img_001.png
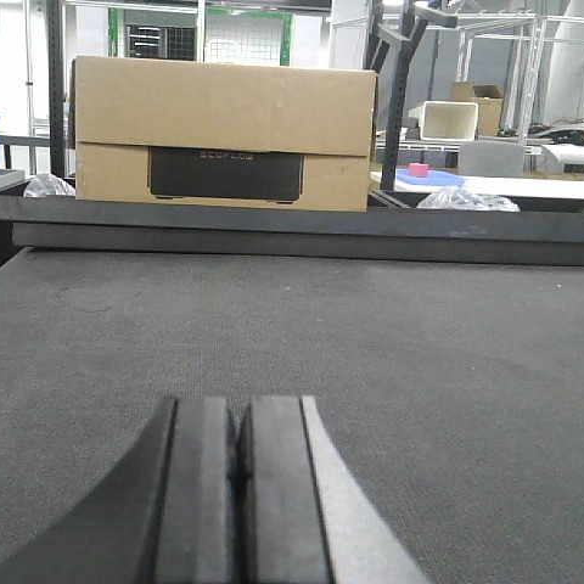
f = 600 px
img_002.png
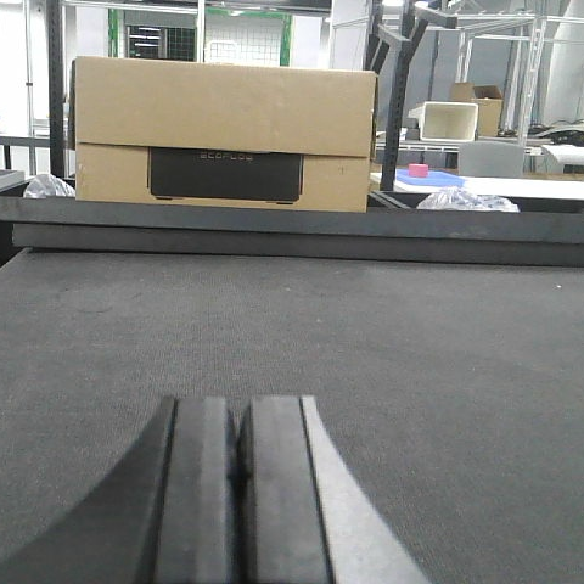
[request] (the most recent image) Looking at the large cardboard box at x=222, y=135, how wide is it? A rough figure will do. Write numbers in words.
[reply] twenty-two centimetres
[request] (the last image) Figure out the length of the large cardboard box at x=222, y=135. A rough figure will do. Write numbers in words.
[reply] forty-seven centimetres
